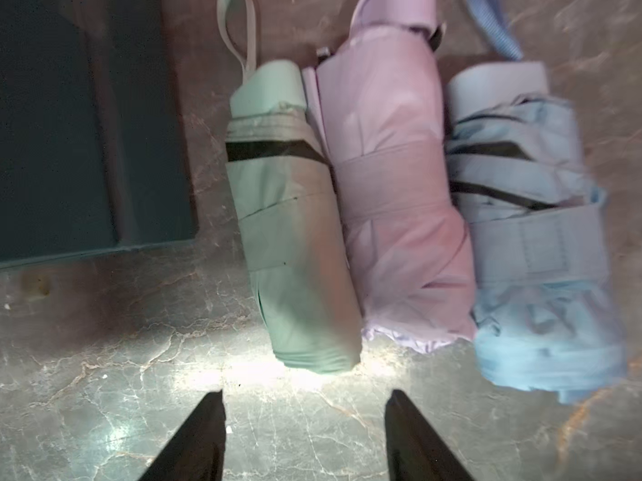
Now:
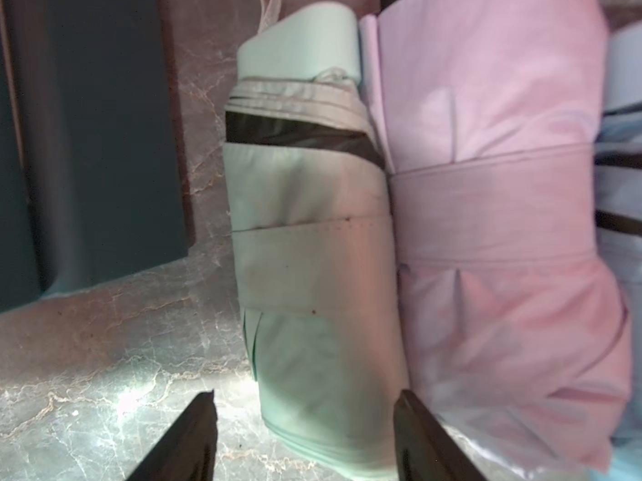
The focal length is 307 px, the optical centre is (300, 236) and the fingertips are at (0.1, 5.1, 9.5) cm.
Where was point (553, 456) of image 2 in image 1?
[433, 327]
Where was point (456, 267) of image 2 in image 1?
[370, 218]
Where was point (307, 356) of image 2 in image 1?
[288, 292]
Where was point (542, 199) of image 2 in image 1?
[412, 172]
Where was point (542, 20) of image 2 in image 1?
[400, 73]
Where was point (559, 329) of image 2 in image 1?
[426, 246]
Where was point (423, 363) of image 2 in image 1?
[360, 285]
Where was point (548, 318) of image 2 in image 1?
[420, 240]
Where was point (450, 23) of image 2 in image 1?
[354, 74]
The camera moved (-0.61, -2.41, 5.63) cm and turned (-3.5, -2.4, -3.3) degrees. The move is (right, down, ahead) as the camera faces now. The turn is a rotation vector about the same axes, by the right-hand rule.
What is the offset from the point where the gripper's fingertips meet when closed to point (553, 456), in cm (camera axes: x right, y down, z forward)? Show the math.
In image 1: (433, 327)
Lens distortion: small
Corrected for the turn = (433, 327) rotated by (3.5, 2.4, 3.3) degrees = (441, 316)
Disparity in y = 316 − 456 = -140 px
Pixels from centre = 316 − 236 = 80 px
Depth = (focal length × move down − pixels from centre × move ahead) ÷ disparity = (307 × (-2.41) − 80 × 5.63) ÷ (-140) = (-739.87 − 450.4) ÷ (-140) = -1190.27 ÷ (-140) = 8.5 cm
Right of the camera ≈ 7.0 cm
Down from the camera ≈ 5.7 cm
Offset = (right, down, depth) − fingertips = (7.0, 5.7, 8.5) − (0.1, 5.1, 9.5) = (6.9, 0.6, -1.0) cm
Is that point where the fingertips would close? no
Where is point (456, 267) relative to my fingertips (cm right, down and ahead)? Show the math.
In image 1: (370, 218)
Lens distortion: small
Corrected for the turn = (370, 218) rotated by (3.5, 2.4, 3.3) degrees = (386, 203)
Disparity in x = 386 − 456 = -70 px
Pixels from centre = 386 − 300 = 86 px
Depth = (focal length × move right − pixels from centre × move ahead) ÷ disparity = (307 × (-0.61) − 86 × 5.63) ÷ (-70) = (-187.27 − 484.18) ÷ (-70) = -671.45 ÷ (-70) = 9.6 cm
Right of the camera = (x − centre x) × depth ÷ focal length = (456 − 300) × 9.6 ÷ 307 = 4.9 cm
Down from the camera = (y − centre y) × depth ÷ focal length = (267 − 236) × 9.6 ÷ 307 = 1.0 cm
Offset = (right, down, depth) − fingertips = (4.9, 1.0, 9.6) − (0.1, 5.1, 9.5) = (4.8, -4.1, 0.1) cm
Is that point where the fingertips would close? no
